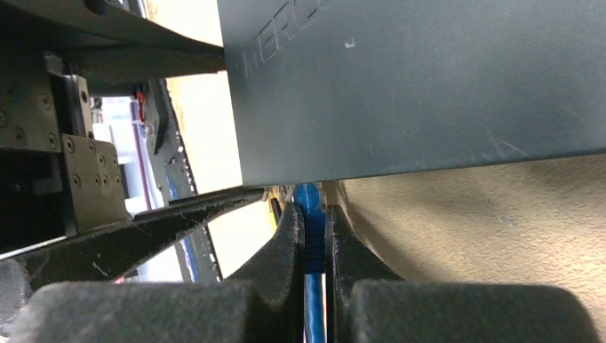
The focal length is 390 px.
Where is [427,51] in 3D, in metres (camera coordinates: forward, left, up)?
(0.071, -0.024, 0.023)

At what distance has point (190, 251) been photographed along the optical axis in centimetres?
38.0

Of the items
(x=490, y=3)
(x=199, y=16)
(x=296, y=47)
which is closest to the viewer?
(x=490, y=3)

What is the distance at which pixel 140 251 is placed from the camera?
146 millimetres

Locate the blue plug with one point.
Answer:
[308, 195]

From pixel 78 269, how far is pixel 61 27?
79 millimetres

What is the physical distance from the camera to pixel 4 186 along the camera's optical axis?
0.138m

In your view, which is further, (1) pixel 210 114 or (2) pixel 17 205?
(1) pixel 210 114

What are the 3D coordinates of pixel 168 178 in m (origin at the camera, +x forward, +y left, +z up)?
(0.412, 0.142, -0.007)

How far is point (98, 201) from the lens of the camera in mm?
170

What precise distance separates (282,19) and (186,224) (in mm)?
90

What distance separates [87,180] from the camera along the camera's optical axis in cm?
16.5

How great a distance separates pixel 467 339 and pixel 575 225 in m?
0.069

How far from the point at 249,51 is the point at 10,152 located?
0.087 m

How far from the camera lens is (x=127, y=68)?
0.170m

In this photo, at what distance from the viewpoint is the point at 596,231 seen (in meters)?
0.079

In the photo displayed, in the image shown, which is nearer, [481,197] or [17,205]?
[481,197]

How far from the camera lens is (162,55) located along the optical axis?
164mm
